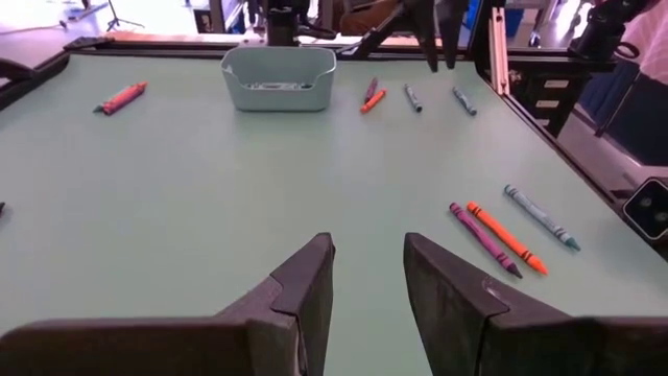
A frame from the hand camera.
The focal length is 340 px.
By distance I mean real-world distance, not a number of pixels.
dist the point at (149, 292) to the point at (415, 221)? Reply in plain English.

The estimated distance from the point at (415, 221) to the point at (149, 292) is 232 mm.

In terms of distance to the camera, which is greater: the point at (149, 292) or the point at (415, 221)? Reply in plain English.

Of the two, the point at (149, 292) and the point at (415, 221), the farther is the point at (415, 221).

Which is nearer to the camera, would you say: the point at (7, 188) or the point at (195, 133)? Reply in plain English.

Between the point at (7, 188) and the point at (195, 133), the one closer to the camera is the point at (7, 188).

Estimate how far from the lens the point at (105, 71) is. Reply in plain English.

The distance from the camera to the point at (105, 71) is 547 mm.

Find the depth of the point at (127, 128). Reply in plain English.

The photo places the point at (127, 128) at a depth of 421 mm.

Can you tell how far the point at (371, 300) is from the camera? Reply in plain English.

Along the camera's viewing axis, the point at (371, 300) is 258 mm out.

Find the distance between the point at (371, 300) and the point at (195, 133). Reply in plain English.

In the real scene, the point at (371, 300) and the point at (195, 133) are separated by 306 mm, point to point.

